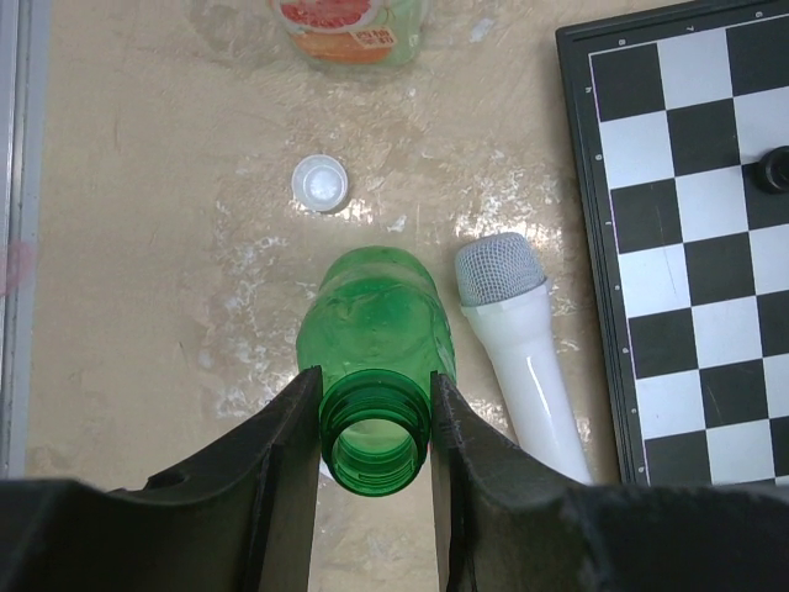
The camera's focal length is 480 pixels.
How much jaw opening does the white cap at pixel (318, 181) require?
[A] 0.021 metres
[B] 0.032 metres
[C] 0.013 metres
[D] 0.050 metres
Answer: [B] 0.032 metres
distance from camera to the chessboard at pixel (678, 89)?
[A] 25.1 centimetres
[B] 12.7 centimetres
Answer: [A] 25.1 centimetres
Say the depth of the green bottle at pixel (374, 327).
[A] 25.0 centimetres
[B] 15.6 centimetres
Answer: [B] 15.6 centimetres
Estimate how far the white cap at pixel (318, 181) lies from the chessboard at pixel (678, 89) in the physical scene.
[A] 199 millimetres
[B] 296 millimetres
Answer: [A] 199 millimetres
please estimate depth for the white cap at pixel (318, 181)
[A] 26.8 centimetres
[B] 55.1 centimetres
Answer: [A] 26.8 centimetres
